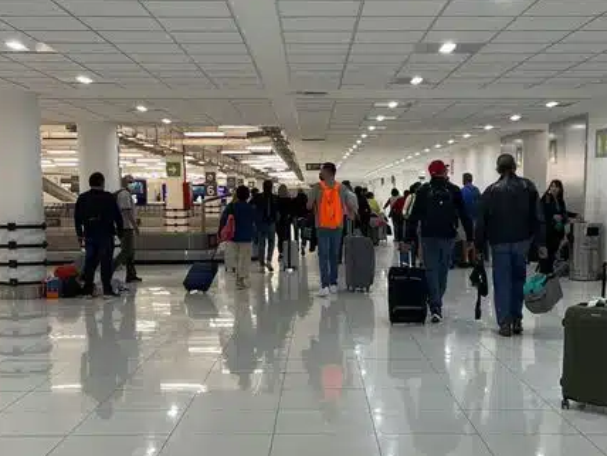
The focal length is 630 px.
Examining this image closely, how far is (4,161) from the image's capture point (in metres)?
10.3

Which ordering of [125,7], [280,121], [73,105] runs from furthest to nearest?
[280,121]
[73,105]
[125,7]

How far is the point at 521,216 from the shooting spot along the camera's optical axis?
6401 millimetres

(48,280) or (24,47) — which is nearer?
(24,47)

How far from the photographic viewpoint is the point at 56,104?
12.3 metres

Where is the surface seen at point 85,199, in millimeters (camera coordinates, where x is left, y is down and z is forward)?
(3260, -430, 9607)

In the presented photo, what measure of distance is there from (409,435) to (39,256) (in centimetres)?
830

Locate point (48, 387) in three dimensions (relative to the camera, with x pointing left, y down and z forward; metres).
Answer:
(2.06, 1.29, 5.25)

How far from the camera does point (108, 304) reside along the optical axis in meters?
9.33

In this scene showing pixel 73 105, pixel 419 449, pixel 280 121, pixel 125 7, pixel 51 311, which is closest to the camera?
pixel 419 449

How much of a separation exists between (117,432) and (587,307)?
3288 mm

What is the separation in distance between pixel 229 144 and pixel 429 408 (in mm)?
25470

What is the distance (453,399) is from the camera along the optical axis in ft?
15.3

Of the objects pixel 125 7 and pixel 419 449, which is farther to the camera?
pixel 125 7

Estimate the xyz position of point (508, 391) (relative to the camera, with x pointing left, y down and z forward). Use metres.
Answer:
(-1.60, 1.27, 4.85)

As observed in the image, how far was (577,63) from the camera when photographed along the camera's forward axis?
8565 mm

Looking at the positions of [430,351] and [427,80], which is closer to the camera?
[430,351]

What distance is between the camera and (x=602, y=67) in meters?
8.86

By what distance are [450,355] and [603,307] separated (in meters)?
1.90

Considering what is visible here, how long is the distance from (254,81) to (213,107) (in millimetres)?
2965

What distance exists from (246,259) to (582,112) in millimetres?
8333

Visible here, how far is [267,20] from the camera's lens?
6359 millimetres

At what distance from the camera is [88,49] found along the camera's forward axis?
25.1 ft
